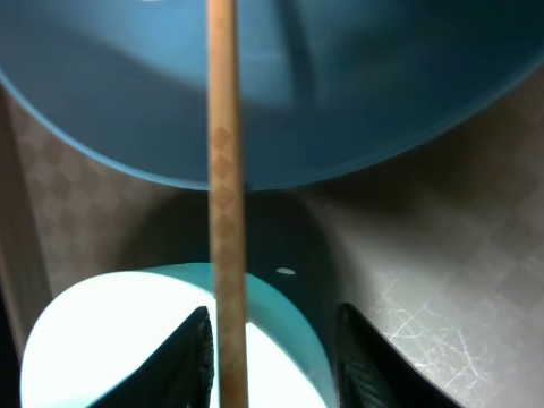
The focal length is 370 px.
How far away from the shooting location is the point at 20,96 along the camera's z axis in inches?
4.37

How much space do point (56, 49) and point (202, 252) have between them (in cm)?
9.2

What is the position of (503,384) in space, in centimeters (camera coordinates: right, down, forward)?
(8.0, 6.3, 12.7)

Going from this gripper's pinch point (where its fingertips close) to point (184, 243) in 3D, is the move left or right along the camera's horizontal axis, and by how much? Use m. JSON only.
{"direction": "left", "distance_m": 0.036}

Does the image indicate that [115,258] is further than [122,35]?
Yes

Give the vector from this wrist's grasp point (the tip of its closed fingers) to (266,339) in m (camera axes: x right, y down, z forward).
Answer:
(0.000, 0.002, 0.003)

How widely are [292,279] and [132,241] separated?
0.076 meters

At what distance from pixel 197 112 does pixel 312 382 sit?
0.312ft

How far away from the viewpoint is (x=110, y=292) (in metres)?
0.117

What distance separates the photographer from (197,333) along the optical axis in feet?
0.275

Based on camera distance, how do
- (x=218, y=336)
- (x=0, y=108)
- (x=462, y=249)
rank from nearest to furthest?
1. (x=218, y=336)
2. (x=462, y=249)
3. (x=0, y=108)

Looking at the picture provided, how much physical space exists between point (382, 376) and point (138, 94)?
117mm

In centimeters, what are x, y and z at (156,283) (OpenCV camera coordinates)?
(-3.4, 2.3, 10.7)

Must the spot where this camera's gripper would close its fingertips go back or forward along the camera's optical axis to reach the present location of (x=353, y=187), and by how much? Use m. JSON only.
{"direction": "forward", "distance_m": 0.039}

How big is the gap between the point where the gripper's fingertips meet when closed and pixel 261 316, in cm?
1.5

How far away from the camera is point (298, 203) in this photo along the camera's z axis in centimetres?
14.0

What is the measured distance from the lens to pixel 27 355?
0.129 metres

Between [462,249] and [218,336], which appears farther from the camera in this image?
[462,249]

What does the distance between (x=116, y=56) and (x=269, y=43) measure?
0.189ft

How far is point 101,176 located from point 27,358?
78mm

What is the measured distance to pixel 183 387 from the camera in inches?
2.92

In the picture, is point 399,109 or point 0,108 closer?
point 399,109

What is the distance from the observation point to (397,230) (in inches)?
5.16

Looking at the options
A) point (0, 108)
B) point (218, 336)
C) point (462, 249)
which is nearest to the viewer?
point (218, 336)

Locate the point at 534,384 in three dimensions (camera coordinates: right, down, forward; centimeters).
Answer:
(8.9, 6.1, 12.5)

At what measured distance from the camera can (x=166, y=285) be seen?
0.347 ft

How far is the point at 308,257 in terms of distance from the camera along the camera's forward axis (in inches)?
5.60
